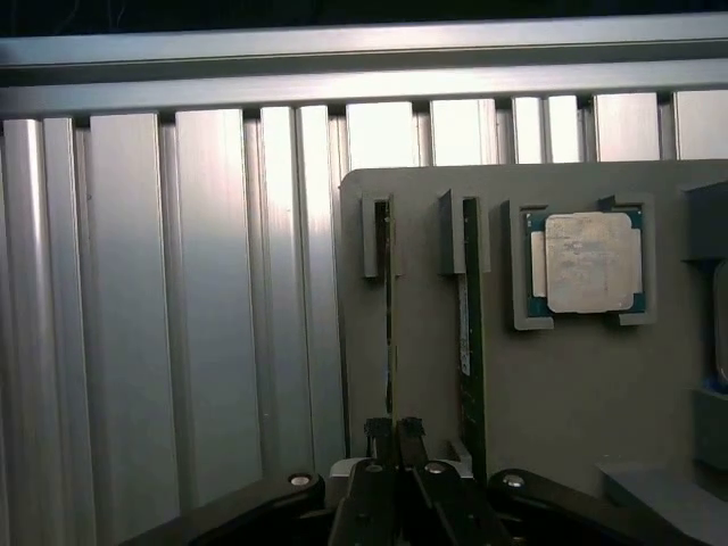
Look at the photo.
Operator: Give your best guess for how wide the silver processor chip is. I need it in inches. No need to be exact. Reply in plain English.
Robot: The silver processor chip: about 2 inches.
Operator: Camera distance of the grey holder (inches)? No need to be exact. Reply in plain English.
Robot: About 8 inches from the camera.
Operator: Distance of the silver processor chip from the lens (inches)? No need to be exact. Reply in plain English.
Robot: Estimated at 8 inches.
